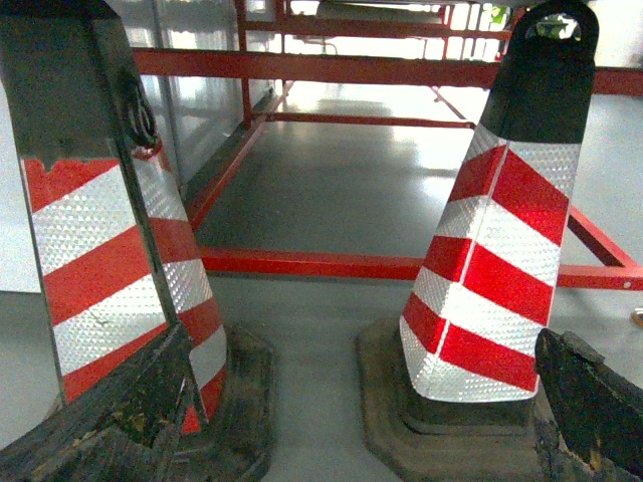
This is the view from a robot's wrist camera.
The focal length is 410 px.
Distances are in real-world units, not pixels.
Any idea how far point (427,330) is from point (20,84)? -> 58.8 cm
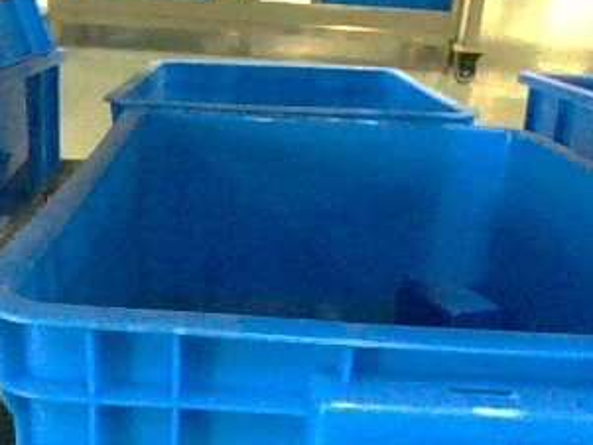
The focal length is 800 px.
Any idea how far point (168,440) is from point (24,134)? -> 73.2 cm
